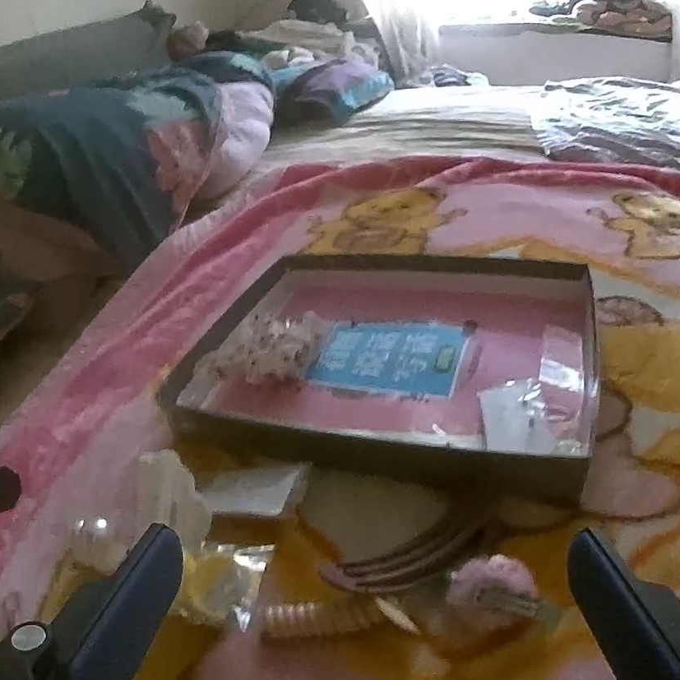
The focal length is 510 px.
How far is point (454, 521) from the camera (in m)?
0.275
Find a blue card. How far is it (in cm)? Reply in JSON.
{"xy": [372, 358], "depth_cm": 40.0}
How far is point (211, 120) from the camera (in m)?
0.652
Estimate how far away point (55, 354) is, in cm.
54.8
